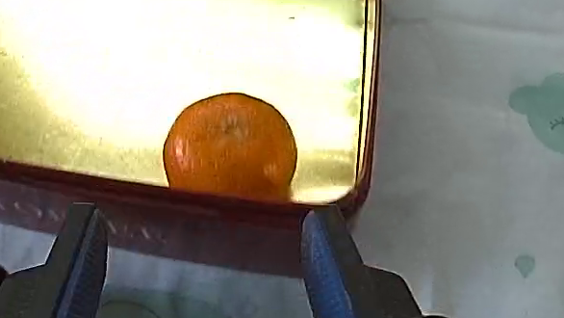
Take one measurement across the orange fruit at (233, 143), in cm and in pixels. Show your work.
True span ≈ 4.0 cm
Edge pixels: (168, 135), (296, 152)
Span in pixels = √((296 - 168)² + (152 - 135)²) = 129 px
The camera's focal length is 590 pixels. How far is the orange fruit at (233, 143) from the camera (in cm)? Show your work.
Distance = focal length × true span / span in pixels = 590 × 4.0 / 129 = 18.3 cm
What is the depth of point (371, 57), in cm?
16.9
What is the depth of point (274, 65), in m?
0.232
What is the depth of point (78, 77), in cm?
23.7
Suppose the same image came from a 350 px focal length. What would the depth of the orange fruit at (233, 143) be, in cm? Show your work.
Distance = focal length × true span / span in pixels = 350 × 4.0 / 129 = 10.9 cm
